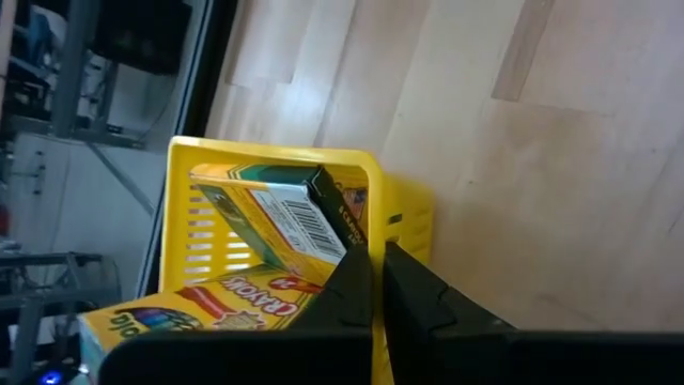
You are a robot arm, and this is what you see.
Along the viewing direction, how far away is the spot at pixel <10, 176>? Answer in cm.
353.9
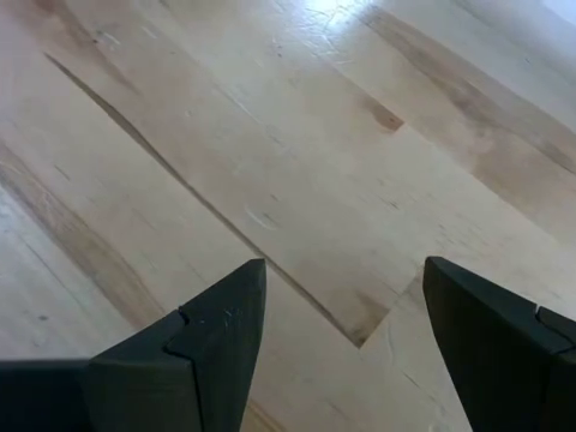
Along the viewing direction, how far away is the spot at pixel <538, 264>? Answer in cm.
14.6
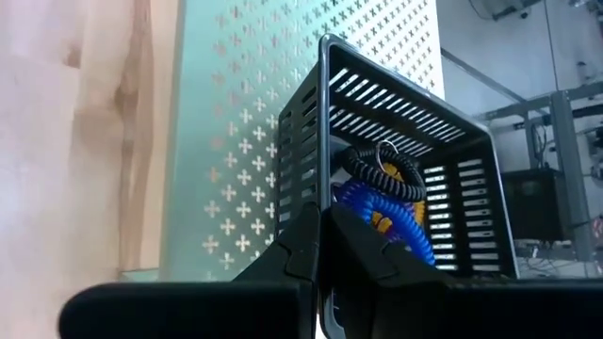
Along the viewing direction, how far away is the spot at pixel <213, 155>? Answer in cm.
15.2
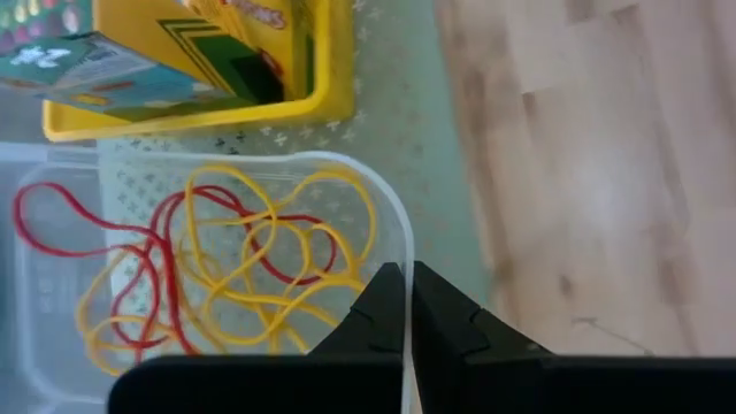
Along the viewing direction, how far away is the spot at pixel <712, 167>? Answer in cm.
25.3
